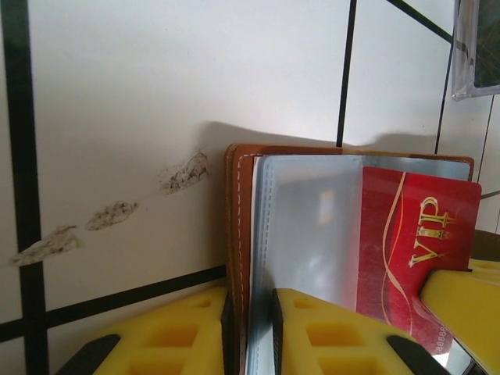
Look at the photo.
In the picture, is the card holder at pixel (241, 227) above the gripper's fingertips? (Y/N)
Y.

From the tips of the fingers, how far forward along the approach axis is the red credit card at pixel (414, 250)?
0.032 m.

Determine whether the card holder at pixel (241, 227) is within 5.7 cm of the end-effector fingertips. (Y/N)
Y.

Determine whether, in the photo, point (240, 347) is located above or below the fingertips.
Below.

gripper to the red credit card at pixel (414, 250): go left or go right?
Right.

